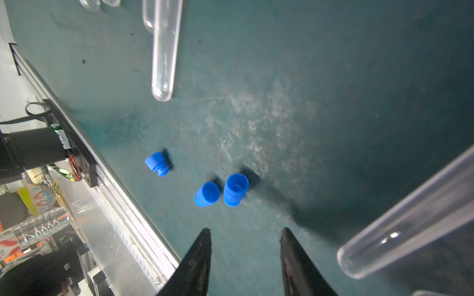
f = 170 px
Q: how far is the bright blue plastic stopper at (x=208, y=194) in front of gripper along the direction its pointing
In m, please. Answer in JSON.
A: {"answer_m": 0.03}
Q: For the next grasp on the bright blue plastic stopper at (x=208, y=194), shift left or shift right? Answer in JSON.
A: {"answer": "left"}
